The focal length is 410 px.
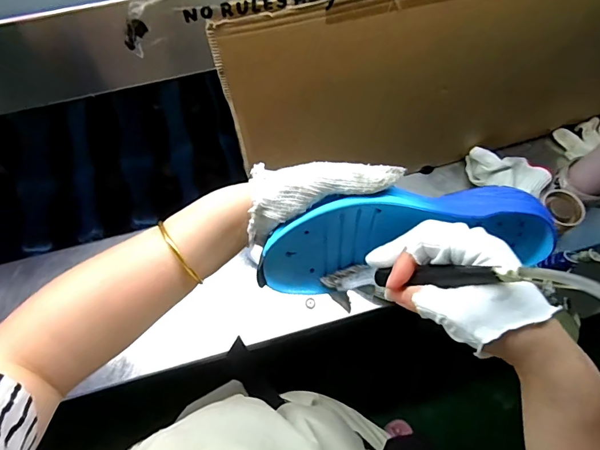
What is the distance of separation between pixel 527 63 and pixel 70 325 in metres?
0.62

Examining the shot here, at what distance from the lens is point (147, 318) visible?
1.065 ft

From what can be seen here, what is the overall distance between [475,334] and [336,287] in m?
0.12

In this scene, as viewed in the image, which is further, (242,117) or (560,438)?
(242,117)

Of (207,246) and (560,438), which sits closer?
(560,438)

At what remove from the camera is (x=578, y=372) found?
239mm

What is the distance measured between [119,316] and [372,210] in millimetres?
211

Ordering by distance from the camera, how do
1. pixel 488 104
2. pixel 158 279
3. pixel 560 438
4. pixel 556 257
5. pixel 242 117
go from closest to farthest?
1. pixel 560 438
2. pixel 158 279
3. pixel 242 117
4. pixel 556 257
5. pixel 488 104

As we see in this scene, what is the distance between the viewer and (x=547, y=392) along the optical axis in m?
0.25

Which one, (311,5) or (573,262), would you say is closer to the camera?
(311,5)

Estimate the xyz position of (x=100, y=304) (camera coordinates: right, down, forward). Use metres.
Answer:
(-0.140, 0.056, 0.292)

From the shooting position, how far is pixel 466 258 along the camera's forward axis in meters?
0.27

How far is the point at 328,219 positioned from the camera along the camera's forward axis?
33.4cm

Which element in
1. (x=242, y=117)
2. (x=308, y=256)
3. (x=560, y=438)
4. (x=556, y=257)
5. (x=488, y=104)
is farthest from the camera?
(x=488, y=104)

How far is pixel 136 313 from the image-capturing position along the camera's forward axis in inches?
12.25

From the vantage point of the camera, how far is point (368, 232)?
35.5cm

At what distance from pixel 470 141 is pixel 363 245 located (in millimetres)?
446

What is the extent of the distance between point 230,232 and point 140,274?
73 millimetres

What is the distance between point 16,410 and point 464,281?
0.952 ft

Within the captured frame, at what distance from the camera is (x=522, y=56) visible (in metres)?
0.57

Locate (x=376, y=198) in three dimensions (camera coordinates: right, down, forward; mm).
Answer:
(60, -21, 327)

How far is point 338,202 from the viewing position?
32.5 cm

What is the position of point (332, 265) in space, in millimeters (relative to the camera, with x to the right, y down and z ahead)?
(28, 36, 363)
